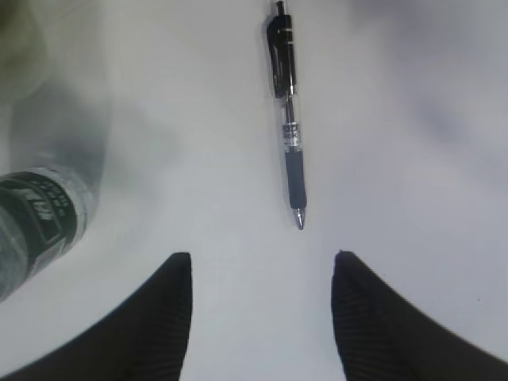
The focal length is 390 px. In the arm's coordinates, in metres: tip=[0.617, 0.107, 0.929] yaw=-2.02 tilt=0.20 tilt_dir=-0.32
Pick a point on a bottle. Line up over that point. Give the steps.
Bottle: pixel (40, 223)
Spot straight below the gripper: (263, 189)
Error right in the picture ≈ -0.114 m
Error up in the picture ≈ -0.007 m
Picture right, in the arm's axes = (cos(yaw), sin(yaw)) = (cos(-2.02), sin(-2.02)) = (-0.434, -0.901)
Picture up, in the arm's axes = (-sin(yaw), cos(yaw)) = (0.901, -0.434)
Move = error right · picture right + error up · picture up = -0.114 · (-0.434, -0.901) + (-0.007) · (0.901, -0.434) = (0.043, 0.106) m
New position = tip + move = (0.617, 0.107) + (0.043, 0.106) = (0.660, 0.213) m
Distance to move = √(0.043² + 0.106²) = 0.114 m
Already lined up (within 0.02 m)? 0.114 ≥ 0.02, so no
